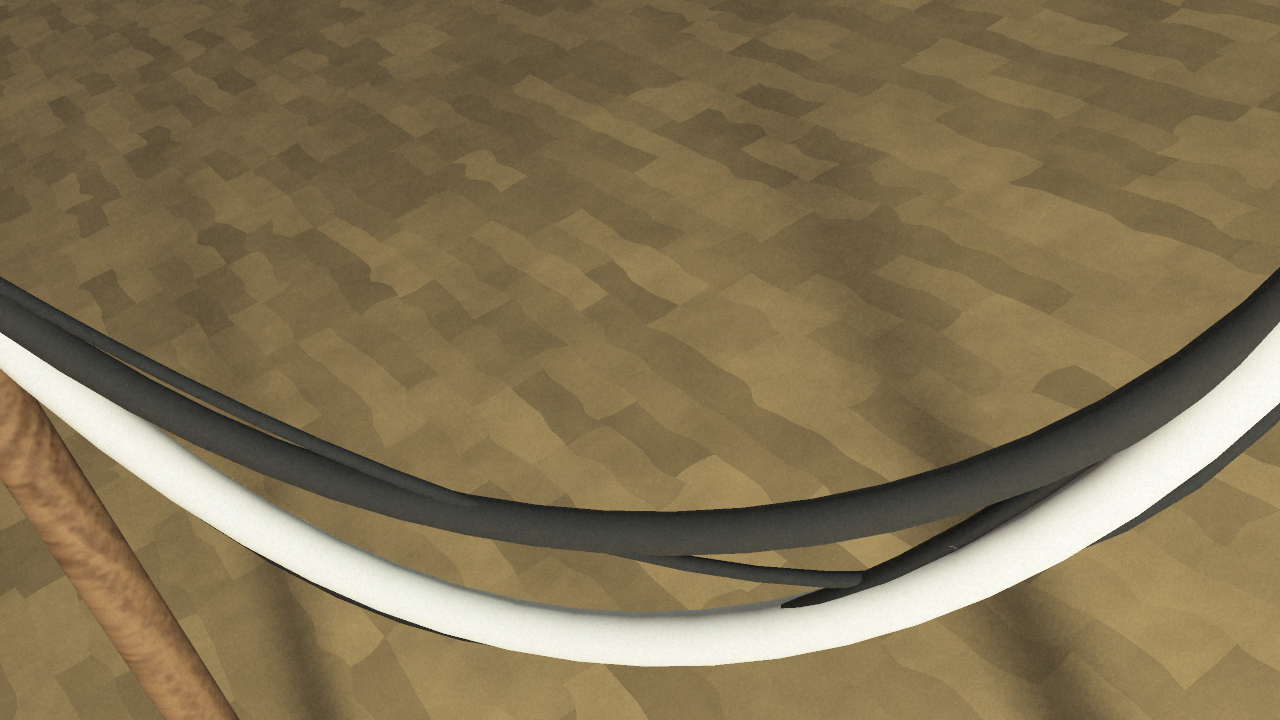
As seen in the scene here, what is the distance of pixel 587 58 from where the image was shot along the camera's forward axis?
1.223m

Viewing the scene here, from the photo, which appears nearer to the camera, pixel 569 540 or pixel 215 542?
pixel 569 540

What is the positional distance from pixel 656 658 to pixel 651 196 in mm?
710

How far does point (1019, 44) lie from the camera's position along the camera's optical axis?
1.038 meters

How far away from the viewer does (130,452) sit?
1.085 feet

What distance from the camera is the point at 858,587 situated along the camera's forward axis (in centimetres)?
27.3

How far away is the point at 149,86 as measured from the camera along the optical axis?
4.779ft

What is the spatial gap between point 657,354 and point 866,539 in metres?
0.213

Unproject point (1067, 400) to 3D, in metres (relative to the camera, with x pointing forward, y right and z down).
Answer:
(0.709, 0.217, 0.021)

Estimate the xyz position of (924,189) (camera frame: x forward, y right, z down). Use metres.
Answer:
(0.907, 0.185, -0.111)

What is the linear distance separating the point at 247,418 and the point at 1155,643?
41.3cm

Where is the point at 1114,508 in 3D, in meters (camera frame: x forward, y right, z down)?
(0.233, 0.079, 0.025)

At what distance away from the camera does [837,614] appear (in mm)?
277

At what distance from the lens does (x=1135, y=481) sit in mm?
228

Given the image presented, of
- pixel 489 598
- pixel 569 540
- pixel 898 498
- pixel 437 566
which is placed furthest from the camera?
pixel 437 566

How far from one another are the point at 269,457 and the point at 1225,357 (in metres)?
0.203

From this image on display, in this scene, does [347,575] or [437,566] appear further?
[437,566]

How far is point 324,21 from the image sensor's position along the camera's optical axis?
148.4cm

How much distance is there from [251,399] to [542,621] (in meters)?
0.633

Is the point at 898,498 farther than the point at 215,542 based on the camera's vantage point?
No

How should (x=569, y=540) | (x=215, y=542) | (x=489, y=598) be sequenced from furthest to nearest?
(x=215, y=542)
(x=489, y=598)
(x=569, y=540)

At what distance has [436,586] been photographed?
1.082ft

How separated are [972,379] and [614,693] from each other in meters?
0.260
